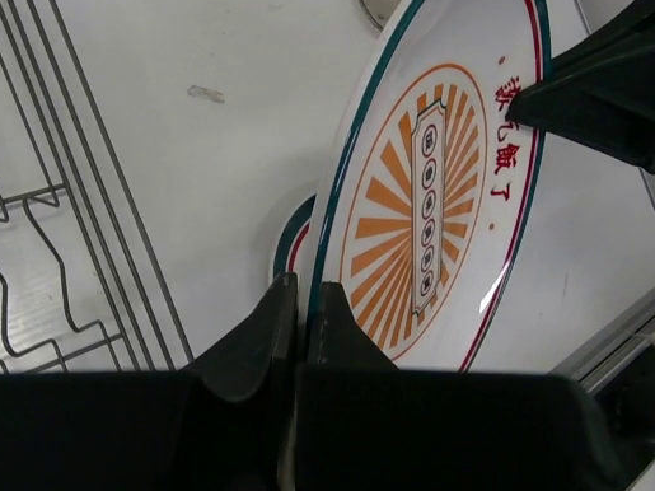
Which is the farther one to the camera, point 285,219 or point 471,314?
point 285,219

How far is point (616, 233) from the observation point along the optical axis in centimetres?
63.7

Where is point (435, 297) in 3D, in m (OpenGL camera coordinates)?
(0.051, -0.024, -0.236)

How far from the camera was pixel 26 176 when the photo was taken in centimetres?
34.5

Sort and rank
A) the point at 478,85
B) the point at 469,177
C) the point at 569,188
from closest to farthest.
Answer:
the point at 478,85
the point at 469,177
the point at 569,188

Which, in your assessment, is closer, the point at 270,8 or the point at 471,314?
the point at 471,314

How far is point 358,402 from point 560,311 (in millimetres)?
602

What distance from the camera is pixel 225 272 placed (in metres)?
0.401

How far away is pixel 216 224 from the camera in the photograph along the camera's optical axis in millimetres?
403

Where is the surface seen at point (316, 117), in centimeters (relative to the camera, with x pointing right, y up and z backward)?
(-1.1, 11.8, -45.7)

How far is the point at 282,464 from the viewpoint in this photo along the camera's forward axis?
9.0 centimetres

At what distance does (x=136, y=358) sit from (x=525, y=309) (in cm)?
39.9

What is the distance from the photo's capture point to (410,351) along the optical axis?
8.97 inches

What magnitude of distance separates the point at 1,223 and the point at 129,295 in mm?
96

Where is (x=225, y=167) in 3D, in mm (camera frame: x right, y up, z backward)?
(-84, 65, -412)

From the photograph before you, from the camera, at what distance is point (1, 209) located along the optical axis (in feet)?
1.101

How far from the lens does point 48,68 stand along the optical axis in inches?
14.18

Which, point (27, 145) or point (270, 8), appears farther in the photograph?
point (270, 8)

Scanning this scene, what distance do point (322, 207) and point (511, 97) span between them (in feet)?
0.472

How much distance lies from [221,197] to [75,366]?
16.3 centimetres

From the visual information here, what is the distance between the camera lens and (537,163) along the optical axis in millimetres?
260

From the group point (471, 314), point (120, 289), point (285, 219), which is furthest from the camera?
point (285, 219)
